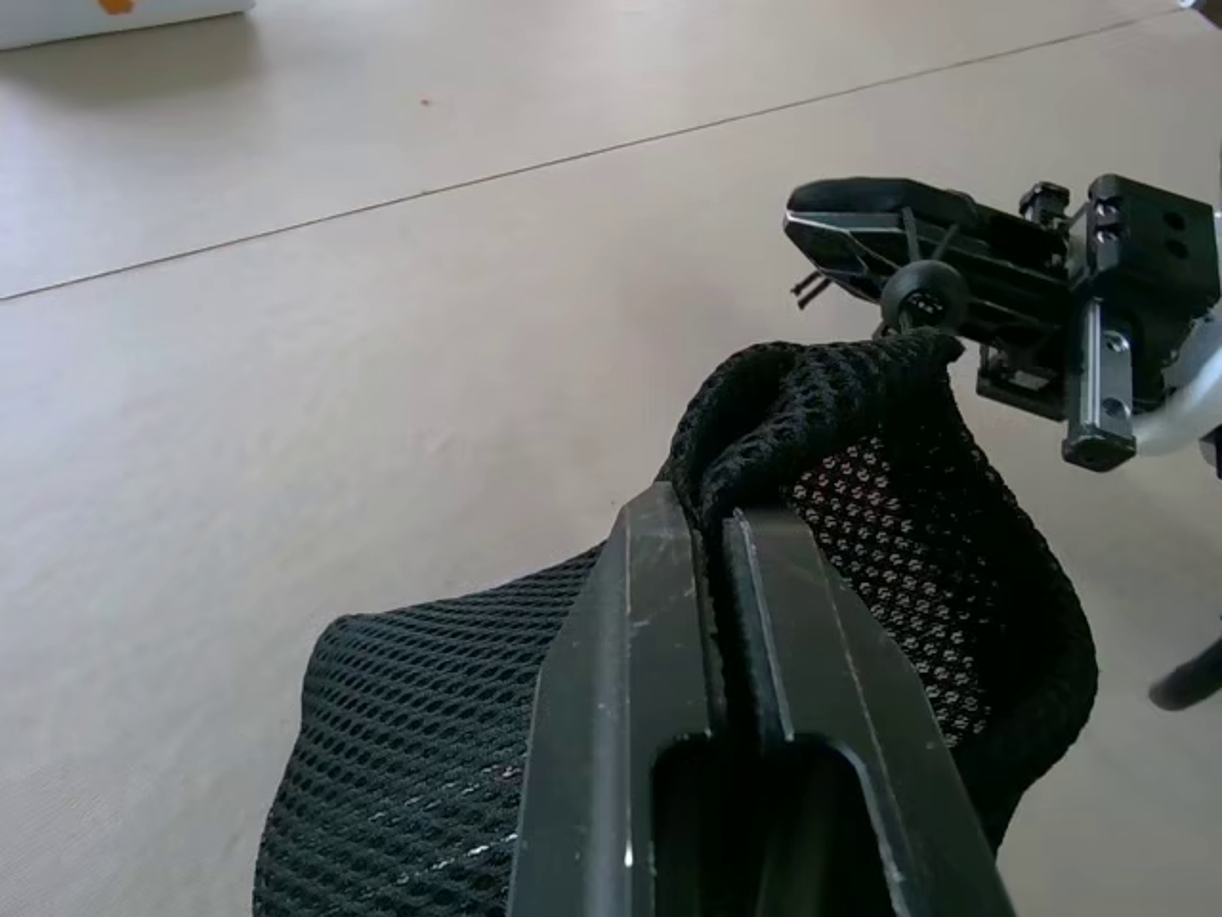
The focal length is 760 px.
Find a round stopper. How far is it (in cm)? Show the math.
Position in the image: (923, 291)
Opposite edges: (881, 293), (967, 299)
Span in pixels = √((967 − 881)² + (299 − 293)²) = 86 px
Physical span ≈ 2.0 cm
Distance from the camera = focal length × physical span ÷ span in pixels = 760 × 2.0 ÷ 86 = 17.7 cm
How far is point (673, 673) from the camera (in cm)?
6.1
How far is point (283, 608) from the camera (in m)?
0.18
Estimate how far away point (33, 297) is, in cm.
19.7
